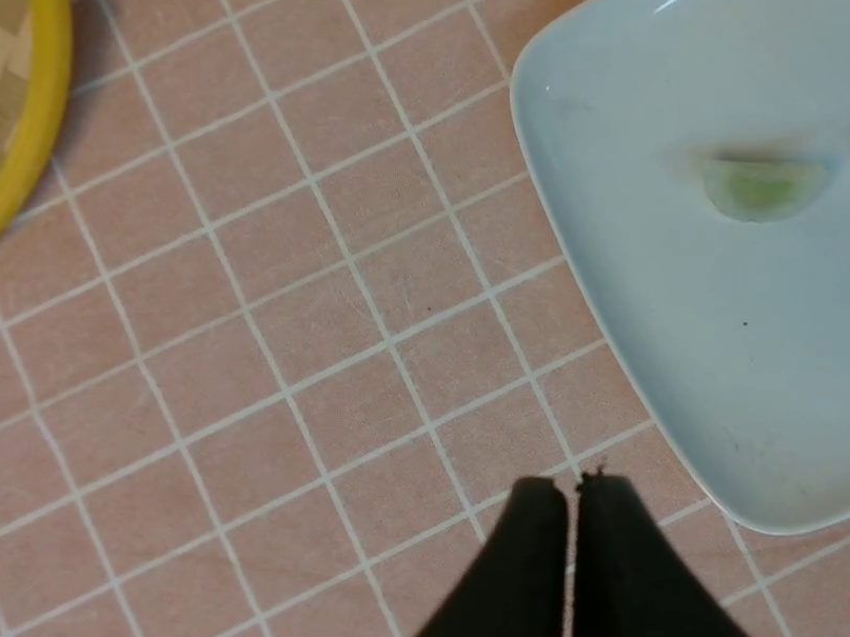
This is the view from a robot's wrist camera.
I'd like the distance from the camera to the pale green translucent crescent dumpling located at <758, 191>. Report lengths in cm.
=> About 39 cm
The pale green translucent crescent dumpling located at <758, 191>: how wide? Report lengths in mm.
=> About 25 mm
